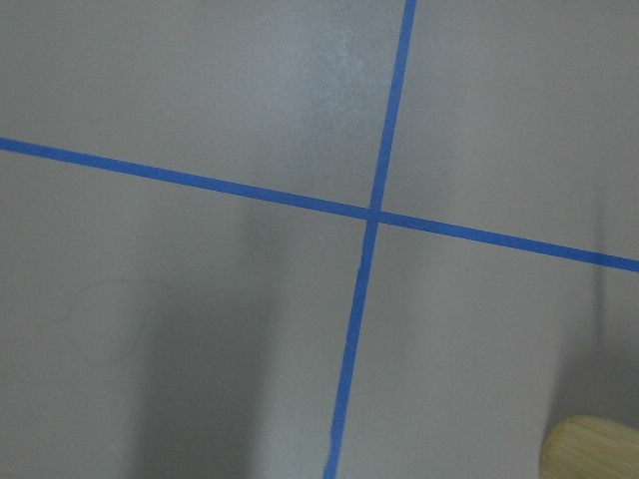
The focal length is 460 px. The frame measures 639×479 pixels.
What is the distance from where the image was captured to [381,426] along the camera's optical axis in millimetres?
369

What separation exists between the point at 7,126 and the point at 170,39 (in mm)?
157

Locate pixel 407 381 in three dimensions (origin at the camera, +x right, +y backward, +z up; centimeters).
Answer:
(7.1, -37.5, -11.7)

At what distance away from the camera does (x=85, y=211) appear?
384 millimetres

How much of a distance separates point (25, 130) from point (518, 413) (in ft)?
1.557

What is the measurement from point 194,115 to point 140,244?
0.395 ft

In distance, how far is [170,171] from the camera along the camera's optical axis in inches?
15.42

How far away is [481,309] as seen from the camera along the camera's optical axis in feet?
1.269

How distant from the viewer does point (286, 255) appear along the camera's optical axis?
1.266 ft

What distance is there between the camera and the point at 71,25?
1.335 ft

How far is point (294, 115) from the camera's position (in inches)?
15.91

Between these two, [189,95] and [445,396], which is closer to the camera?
[445,396]

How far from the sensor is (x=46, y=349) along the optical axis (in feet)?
1.201

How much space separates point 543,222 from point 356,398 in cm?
22.0

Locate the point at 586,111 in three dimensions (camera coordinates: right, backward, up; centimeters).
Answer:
(24.1, -41.7, 11.5)

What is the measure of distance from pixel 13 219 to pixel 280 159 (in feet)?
0.739

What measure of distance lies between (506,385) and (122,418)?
1.013 ft

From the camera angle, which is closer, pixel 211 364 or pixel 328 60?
pixel 211 364

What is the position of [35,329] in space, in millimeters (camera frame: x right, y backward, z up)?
(-228, -368, -73)

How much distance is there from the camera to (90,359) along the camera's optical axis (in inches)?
14.43

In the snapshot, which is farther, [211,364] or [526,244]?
[526,244]
